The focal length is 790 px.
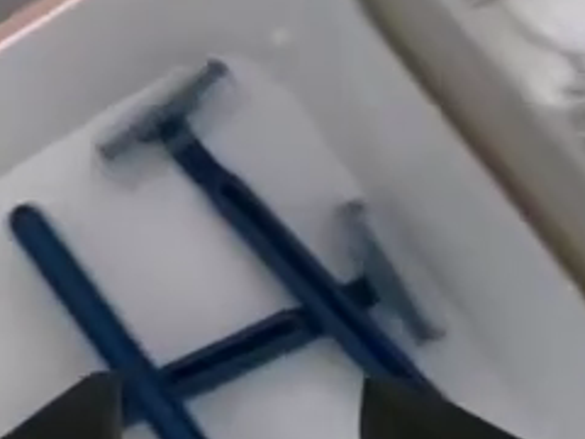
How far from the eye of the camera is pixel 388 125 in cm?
19.0

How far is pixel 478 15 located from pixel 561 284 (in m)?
0.08

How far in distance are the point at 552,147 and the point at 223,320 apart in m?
0.09

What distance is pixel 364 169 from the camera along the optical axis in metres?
0.21

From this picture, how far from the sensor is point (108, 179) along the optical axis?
0.21 meters

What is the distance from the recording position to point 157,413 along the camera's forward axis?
18.8 centimetres

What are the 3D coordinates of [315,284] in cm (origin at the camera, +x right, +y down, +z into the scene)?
(0.5, 1.6, 20.0)

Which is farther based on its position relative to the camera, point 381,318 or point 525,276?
point 381,318

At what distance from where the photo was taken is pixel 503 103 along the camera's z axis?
151 mm

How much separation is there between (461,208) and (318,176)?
48 millimetres

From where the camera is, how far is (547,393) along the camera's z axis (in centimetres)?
19.3

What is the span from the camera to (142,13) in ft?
0.64

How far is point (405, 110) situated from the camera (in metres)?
0.18

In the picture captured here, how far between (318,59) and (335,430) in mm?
93

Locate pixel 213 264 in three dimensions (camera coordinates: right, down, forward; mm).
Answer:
(-22, 12, 208)

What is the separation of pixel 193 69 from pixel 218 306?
6.7 centimetres

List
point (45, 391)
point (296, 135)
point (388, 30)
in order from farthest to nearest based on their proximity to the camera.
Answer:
point (296, 135) > point (45, 391) > point (388, 30)

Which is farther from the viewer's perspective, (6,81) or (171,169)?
(171,169)

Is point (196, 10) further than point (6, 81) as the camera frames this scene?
Yes

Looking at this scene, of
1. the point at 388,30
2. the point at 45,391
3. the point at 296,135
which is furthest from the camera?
the point at 296,135

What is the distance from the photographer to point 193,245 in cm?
20.9

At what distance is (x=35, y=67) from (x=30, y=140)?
2.7 cm

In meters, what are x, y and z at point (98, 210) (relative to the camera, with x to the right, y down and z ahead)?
(-0.053, -0.002, 0.210)
